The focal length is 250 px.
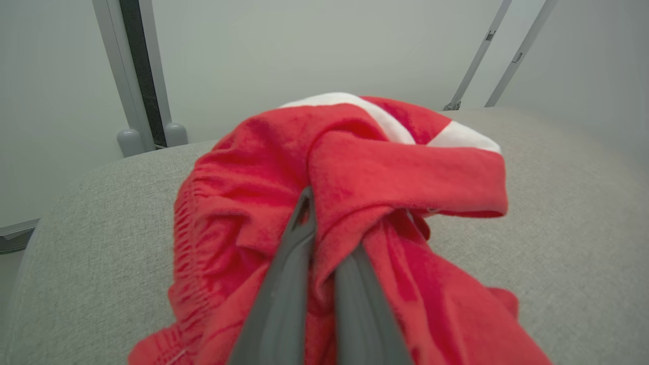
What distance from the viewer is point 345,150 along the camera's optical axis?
0.086 meters

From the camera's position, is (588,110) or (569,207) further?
(588,110)

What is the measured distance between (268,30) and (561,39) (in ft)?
2.918

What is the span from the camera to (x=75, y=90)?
0.371 metres

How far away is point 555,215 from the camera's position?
10.20 inches

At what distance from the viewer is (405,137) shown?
4.17 inches

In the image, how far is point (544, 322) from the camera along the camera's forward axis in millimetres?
164

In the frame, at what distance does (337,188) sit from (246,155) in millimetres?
44

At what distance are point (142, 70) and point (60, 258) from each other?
371mm

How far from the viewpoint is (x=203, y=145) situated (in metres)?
0.292

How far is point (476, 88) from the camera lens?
0.992 m

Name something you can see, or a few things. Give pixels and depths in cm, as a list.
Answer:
- clothing (365, 167): 8.2 cm

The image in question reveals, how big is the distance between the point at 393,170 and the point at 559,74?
1037 millimetres

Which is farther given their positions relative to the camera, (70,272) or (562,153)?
(562,153)

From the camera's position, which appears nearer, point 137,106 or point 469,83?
point 137,106

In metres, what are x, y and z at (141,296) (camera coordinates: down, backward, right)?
(0.070, -0.144, -0.109)

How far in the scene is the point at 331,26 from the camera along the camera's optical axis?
0.537m

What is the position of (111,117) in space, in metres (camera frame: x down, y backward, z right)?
(-0.111, -0.425, -0.372)
